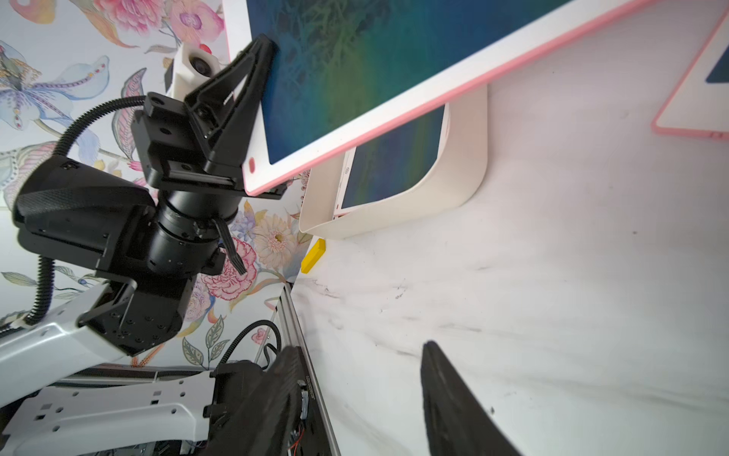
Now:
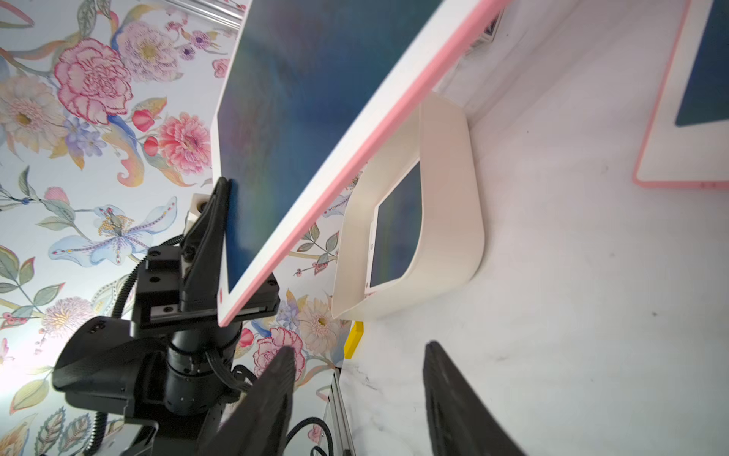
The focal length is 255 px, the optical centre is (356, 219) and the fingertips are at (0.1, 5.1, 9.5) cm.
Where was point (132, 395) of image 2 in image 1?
[113, 246]
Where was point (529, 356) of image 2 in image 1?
[509, 266]
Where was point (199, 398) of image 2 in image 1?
[186, 264]
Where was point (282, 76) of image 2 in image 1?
out of view
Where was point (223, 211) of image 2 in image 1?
[264, 75]
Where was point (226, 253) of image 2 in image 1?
[263, 122]
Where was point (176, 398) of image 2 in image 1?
[163, 259]
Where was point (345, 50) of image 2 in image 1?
out of view
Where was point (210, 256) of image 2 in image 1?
[245, 120]
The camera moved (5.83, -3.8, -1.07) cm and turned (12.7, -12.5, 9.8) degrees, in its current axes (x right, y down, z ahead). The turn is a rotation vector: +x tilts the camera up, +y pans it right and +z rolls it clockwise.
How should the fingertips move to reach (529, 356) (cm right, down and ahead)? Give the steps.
Match in image 1: (509, 266)
Lens distortion: small
With the camera's turn undone = (509, 266) rotated by (-12.7, 12.5, -9.8) degrees = (625, 303)
Disparity in x = 625 − 529 = 96 px
Pixels from centre = 625 − 356 = 269 px
Depth = (focal length × move right − pixels from centre × move ahead) ÷ disparity = (255 × 5.83 − 269 × (-1.07)) ÷ 96 = (1486.65 − (-287.83)) ÷ 96 = 1774.48 ÷ 96 = 18.5 cm
Right of the camera ≈ 12.6 cm
Down from the camera ≈ 9.3 cm
Offset = (right, down, depth) − fingertips = (12.6, 9.3, 18.5) − (0.1, 5.1, 9.5) = (12.5, 4.2, 9.0) cm
Between the fingers? no
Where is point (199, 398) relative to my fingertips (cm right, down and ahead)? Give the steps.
Match in image 1: (186, 264)
Lens distortion: small
With the camera's turn undone = (186, 264) rotated by (-12.7, 12.5, -9.8) degrees = (262, 341)
Disparity in x = 262 − 199 = 63 px
Pixels from centre = 262 − 356 = -94 px
Depth = (focal length × move right − pixels from centre × move ahead) ÷ disparity = (255 × 5.83 − (-94) × (-1.07)) ÷ 63 = (1486.65 − 100.58) ÷ 63 = 1386.07 ÷ 63 = 22.0 cm
Right of the camera ≈ -13.5 cm
Down from the camera ≈ 14.5 cm
Offset = (right, down, depth) − fingertips = (-13.5, 14.5, 22.0) − (0.1, 5.1, 9.5) = (-13.6, 9.4, 12.5) cm
Between the fingers? no
